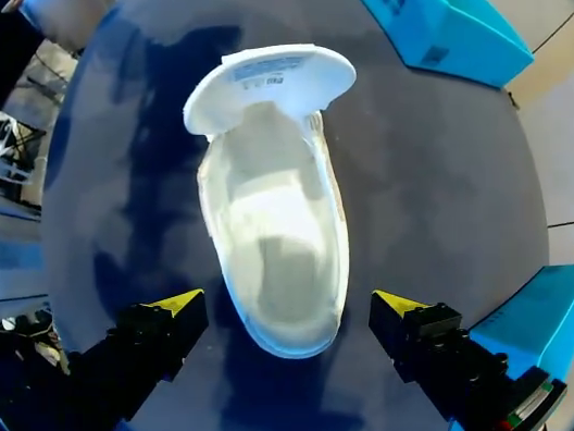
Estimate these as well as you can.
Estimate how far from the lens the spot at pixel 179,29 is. 0.269 m.
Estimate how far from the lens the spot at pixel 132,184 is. 0.231 m.
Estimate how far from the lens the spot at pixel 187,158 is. 0.237 m.
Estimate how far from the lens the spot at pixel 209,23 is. 0.271 m.
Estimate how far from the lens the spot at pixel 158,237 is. 0.225 m.
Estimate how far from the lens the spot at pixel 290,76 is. 0.100 m.
